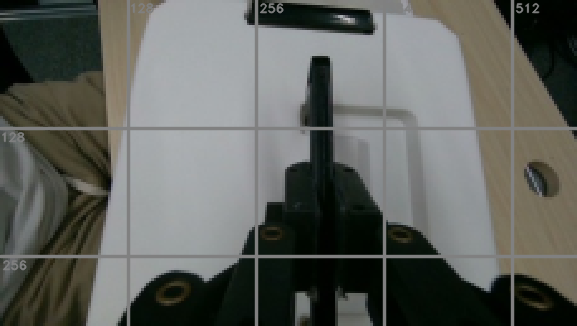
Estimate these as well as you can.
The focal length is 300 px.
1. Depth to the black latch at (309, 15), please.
approximately 0.148 metres
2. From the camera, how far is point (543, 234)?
approximately 0.360 metres
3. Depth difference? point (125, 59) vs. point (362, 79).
approximately 0.232 metres
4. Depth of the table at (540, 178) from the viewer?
approximately 0.402 metres
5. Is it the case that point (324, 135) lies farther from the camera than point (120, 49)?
nope
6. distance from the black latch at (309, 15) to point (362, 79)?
approximately 0.042 metres
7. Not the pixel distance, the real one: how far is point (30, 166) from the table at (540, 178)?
approximately 0.665 metres
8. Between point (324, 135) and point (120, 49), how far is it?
approximately 0.394 metres
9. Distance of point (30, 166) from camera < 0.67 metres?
yep
